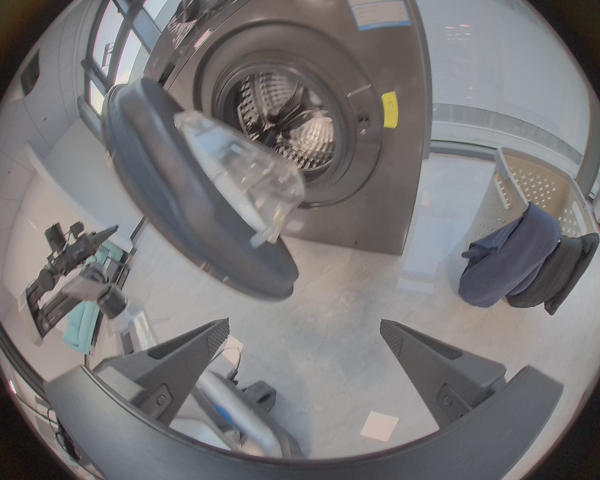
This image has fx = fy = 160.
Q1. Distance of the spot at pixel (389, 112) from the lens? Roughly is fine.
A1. The depth is 0.18 m.

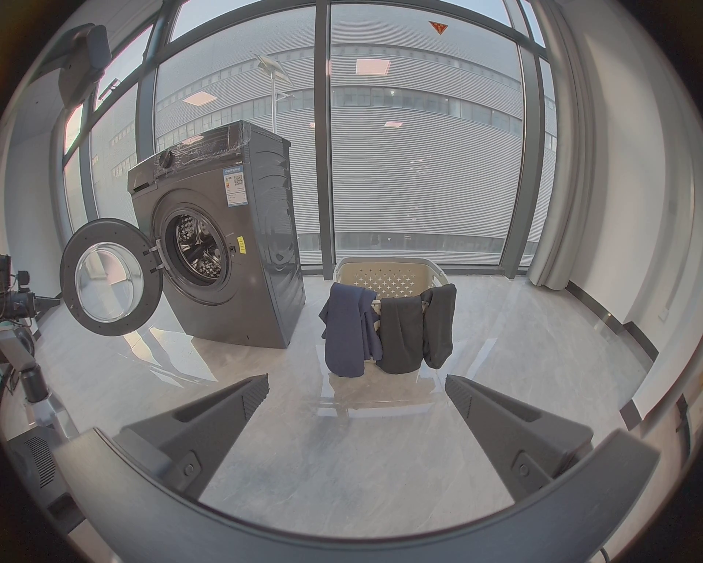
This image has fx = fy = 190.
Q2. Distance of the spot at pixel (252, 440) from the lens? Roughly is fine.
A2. The depth is 0.44 m.

